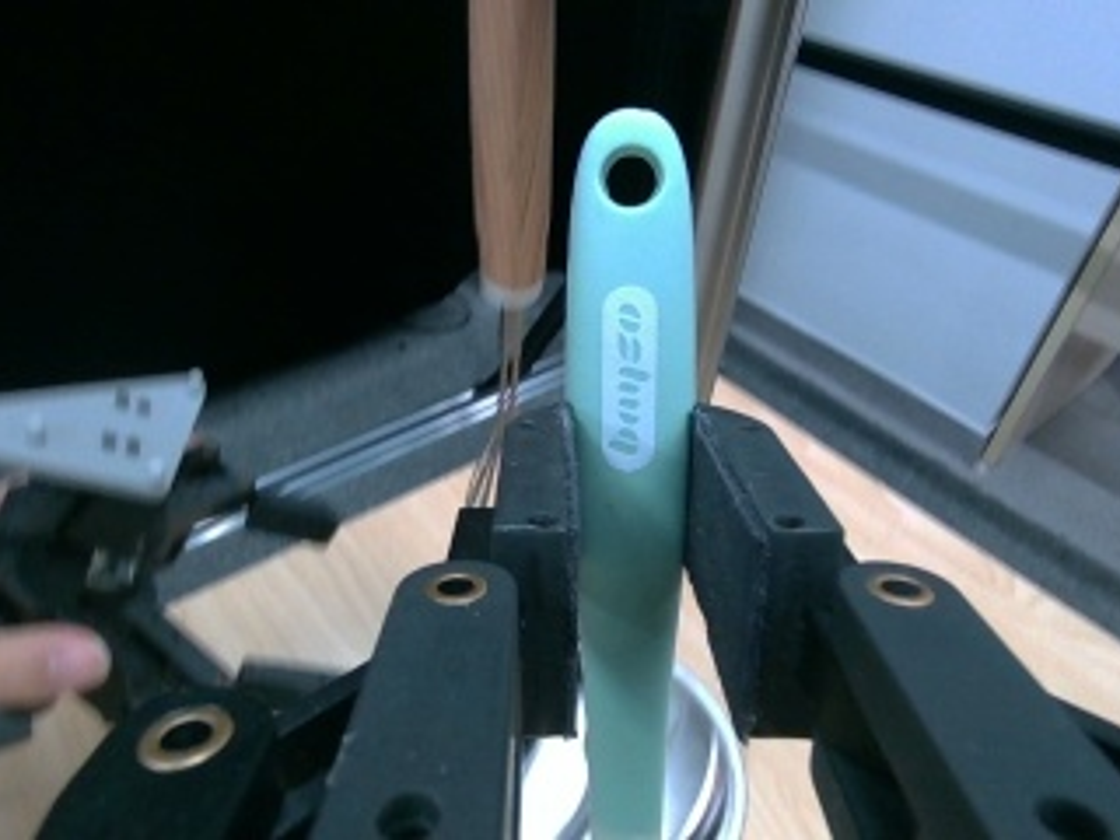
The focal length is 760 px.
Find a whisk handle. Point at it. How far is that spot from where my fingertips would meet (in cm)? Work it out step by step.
Where the fingertips would meet: pixel (625, 464), depth: about 11.2 cm
Whisk handle: pixel (509, 141), depth: about 16.5 cm
Ahead = object depth - fingertip depth = 16.5 - 11.2 = 5.3 cm
Right of the fingertips: about -2.1 cm
Down from the fingertips: about -6.7 cm
Distance = sqrt(ahead^2 + right^2 + down^2) = sqrt(5.3^2 + (-2.1)^2 + (-6.7)^2) = 8.8 cm
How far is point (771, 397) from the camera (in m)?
1.60
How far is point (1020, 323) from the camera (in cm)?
131.2
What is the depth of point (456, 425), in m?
1.53
